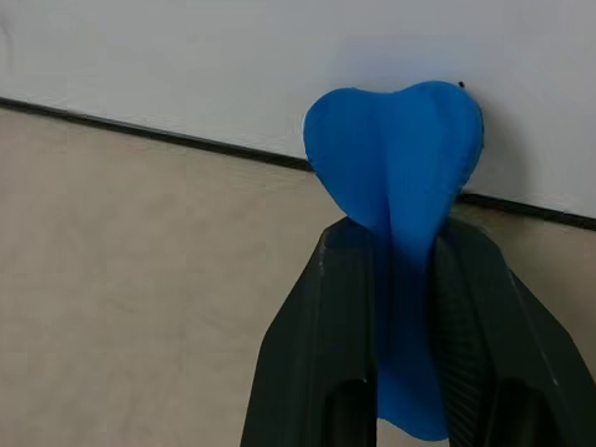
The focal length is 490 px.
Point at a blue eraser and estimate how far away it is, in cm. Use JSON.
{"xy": [394, 167], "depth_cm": 9.2}
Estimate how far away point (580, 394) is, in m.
0.06
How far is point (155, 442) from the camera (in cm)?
11.8
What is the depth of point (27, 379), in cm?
12.5
